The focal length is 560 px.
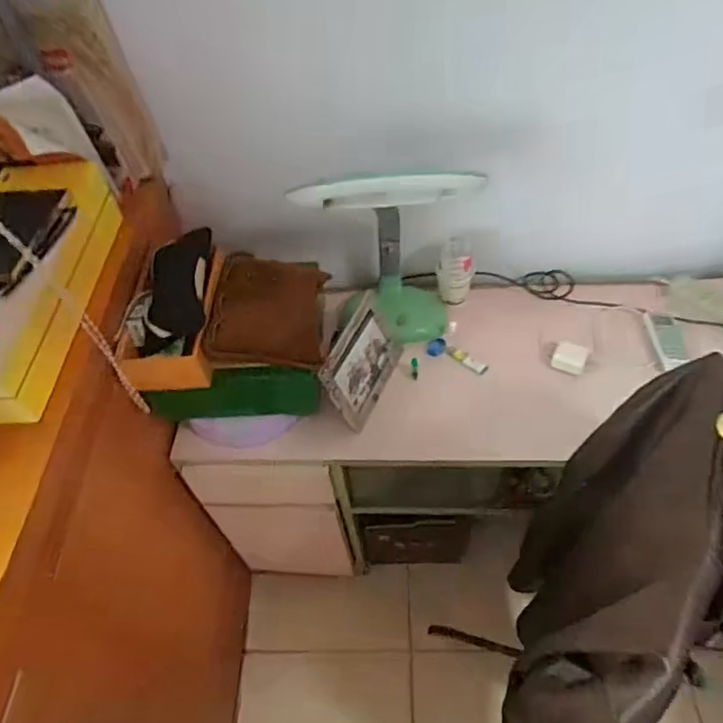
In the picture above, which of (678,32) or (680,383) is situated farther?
(678,32)

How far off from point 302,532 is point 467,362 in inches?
23.76

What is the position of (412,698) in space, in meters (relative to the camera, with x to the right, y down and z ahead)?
(0.113, 0.746, 1.236)

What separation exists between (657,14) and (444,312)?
1.944ft

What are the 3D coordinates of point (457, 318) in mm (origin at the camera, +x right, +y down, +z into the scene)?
(179, -81, 1048)

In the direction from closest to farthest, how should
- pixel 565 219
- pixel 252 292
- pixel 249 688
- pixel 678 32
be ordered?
1. pixel 252 292
2. pixel 678 32
3. pixel 565 219
4. pixel 249 688

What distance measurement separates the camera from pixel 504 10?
900 mm

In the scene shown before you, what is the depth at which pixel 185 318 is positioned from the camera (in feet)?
2.730

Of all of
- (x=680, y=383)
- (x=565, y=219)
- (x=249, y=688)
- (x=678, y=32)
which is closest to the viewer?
(x=680, y=383)

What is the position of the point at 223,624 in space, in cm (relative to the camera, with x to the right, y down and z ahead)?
(-28.9, 55.2, 117.2)

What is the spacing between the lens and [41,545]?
0.597 metres

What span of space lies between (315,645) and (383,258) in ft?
2.927

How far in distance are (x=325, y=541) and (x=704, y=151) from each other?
3.632 feet

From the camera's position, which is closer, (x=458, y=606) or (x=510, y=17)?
(x=510, y=17)

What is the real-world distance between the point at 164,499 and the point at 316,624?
55.0cm

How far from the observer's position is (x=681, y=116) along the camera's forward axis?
98.7 cm

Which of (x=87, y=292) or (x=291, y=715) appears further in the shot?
(x=291, y=715)

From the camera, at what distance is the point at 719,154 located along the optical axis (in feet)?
3.261

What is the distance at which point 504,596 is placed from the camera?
1.258m

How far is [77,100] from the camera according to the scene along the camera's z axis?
2.606 ft

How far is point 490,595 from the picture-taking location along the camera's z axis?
50.10 inches

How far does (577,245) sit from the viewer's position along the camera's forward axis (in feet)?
3.802

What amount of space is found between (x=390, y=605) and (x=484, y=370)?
0.652m
